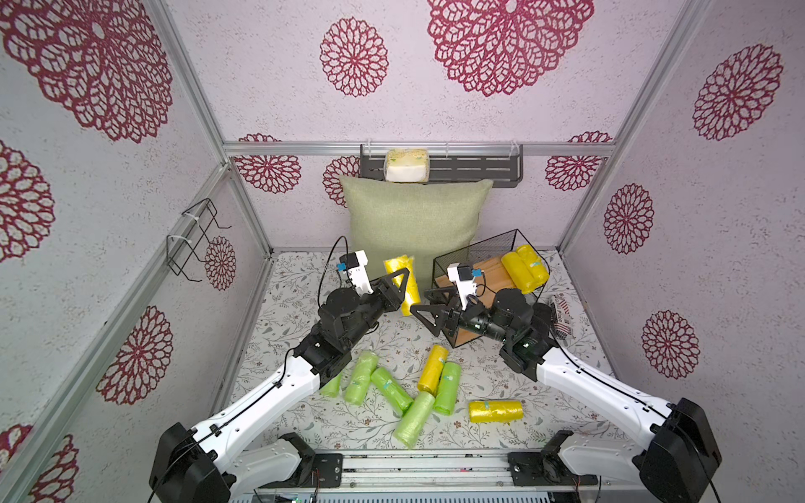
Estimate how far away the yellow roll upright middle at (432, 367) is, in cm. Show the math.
Physical size ≈ 13.4 cm
Endpoints: (425, 389), (439, 345)
Size in the image = √((439 − 425)² + (389 − 345)²) = 46 px
Focal length ≈ 310 px
Distance = focal length × physical size / size in the image = 310 × 13.4 / 46 = 90.3 cm
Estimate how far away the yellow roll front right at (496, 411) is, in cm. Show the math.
Physical size ≈ 13.7 cm
Endpoints: (469, 411), (523, 411)
Size in the image = 523 − 469 = 54 px
Distance = focal length × physical size / size in the image = 310 × 13.7 / 54 = 78.6 cm
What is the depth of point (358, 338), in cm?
59.2
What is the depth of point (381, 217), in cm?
87.7
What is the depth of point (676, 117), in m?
0.770
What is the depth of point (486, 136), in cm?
93.9
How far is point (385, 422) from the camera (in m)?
0.831
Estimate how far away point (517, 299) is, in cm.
56.3
